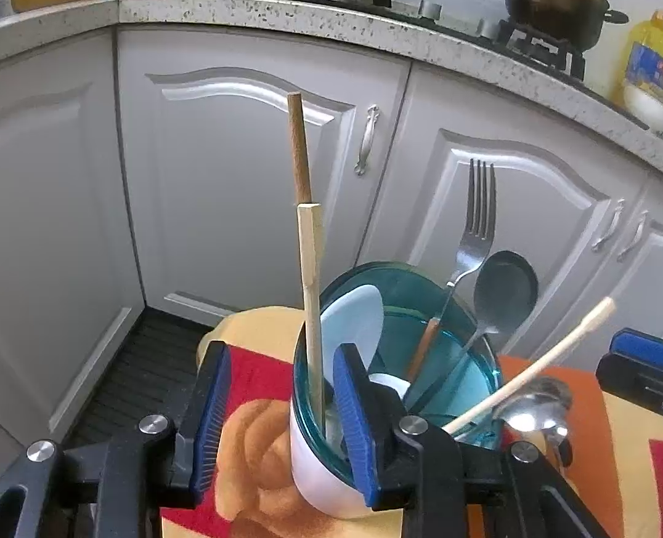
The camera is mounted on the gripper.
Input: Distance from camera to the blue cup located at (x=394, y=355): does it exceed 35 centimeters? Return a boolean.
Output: false
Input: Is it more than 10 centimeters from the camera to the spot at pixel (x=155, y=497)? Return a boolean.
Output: false
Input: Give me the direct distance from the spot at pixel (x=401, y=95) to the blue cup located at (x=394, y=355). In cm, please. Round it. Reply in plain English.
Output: The distance separating the spot at pixel (x=401, y=95) and the blue cup located at (x=394, y=355) is roughly 38 centimeters.
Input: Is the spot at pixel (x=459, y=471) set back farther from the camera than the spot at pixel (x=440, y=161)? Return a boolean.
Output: false
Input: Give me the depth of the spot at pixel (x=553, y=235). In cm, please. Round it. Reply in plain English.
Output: The camera is separated from the spot at pixel (x=553, y=235) by 57 centimeters.
